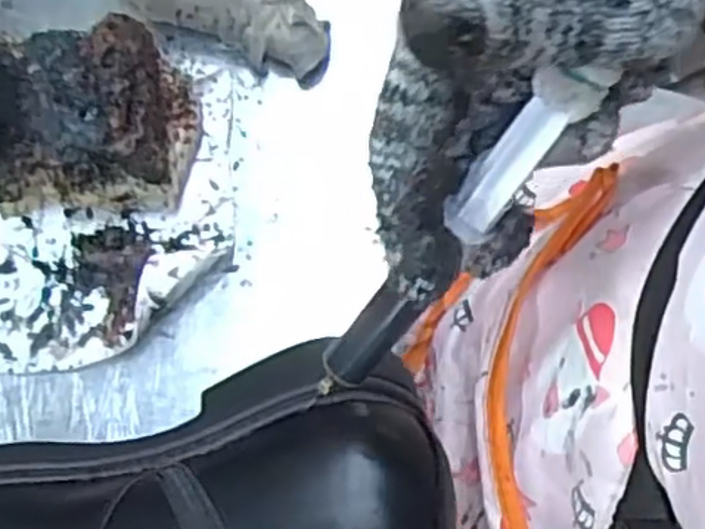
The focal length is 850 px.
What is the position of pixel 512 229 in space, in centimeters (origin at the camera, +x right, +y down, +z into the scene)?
(5.4, -1.2, 28.5)

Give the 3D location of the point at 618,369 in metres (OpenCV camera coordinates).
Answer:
(0.095, 0.037, 0.296)

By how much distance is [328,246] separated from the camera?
1.500 ft

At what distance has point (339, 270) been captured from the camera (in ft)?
1.487

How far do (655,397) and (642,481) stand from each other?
31 millimetres

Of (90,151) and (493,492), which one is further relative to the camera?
(90,151)

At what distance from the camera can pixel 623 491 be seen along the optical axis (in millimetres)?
285

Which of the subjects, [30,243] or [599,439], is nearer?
[599,439]

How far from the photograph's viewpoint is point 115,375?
1.415 feet

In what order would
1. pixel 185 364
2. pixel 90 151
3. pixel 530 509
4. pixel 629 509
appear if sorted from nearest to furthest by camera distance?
pixel 629 509
pixel 530 509
pixel 90 151
pixel 185 364

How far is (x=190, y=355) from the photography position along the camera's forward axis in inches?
17.03

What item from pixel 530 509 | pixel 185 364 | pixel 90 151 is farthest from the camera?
pixel 185 364

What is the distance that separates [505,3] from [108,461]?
0.789 feet

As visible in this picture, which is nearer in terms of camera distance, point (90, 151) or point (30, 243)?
point (90, 151)

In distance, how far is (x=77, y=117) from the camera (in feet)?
1.285

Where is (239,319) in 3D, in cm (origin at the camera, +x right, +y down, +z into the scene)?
(-5.8, 2.8, 43.9)

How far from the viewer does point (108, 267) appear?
0.444 meters

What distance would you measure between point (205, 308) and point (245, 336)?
0.025 m

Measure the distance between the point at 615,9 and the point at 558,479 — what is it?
0.178m

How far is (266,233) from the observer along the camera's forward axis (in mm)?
452

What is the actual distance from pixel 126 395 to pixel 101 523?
120 mm

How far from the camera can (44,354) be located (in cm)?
43.0

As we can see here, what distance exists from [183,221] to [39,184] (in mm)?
75
